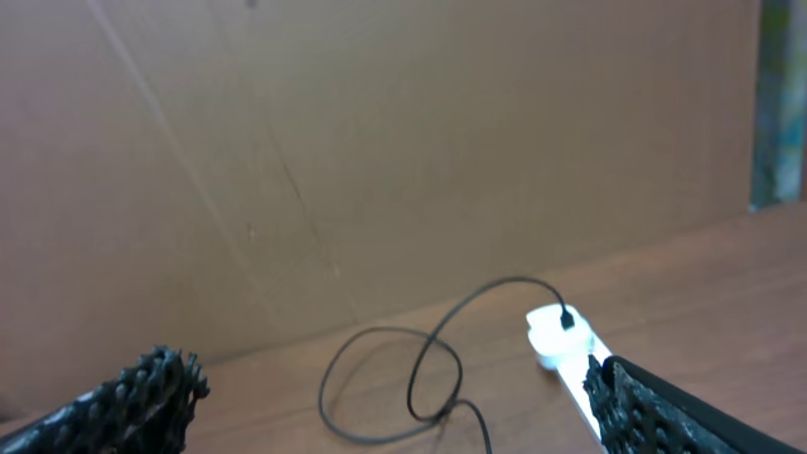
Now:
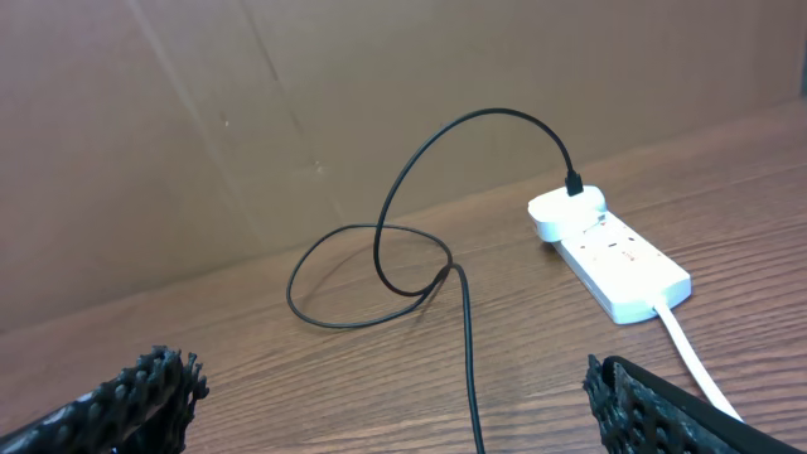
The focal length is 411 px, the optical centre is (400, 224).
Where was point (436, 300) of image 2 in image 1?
[453, 417]
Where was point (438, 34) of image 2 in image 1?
[445, 163]
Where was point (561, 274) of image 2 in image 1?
[560, 396]
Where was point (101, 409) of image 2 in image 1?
on the gripper
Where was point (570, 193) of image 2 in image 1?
[564, 327]
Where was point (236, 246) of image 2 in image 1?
[256, 335]
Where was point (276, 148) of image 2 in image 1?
[297, 253]
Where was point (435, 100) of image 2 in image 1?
[442, 214]
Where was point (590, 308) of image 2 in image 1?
[586, 438]
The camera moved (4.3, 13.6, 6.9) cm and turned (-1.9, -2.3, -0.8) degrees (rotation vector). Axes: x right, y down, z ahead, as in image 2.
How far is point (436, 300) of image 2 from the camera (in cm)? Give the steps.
In image 1: (453, 417)
Lens distortion: small
Without the rotation = (453, 417) rotated by (1.9, 2.3, 0.8) degrees = (466, 403)
Disparity in y = 403 - 300 = 103 px
Pixels from centre = 403 - 224 = 179 px
Depth = (focal length · move down - pixels from centre · move ahead) / disparity = (411 · 13.6 - 179 · 6.9) / 103 = (5589.6 - 1235.1) / 103 = 4354.5 / 103 = 42.3 cm
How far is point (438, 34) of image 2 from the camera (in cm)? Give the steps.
In image 1: (445, 163)
Lens distortion: small
Without the rotation = (445, 163) rotated by (1.9, 2.3, 0.8) degrees = (463, 149)
Disparity in y = 149 - 34 = 115 px
Pixels from centre = 149 - 224 = -75 px
Depth = (focal length · move down - pixels from centre · move ahead) / disparity = (411 · 13.6 - (-75) · 6.9) / 115 = (5589.6 - (-517.5)) / 115 = 6107.1 / 115 = 53.1 cm
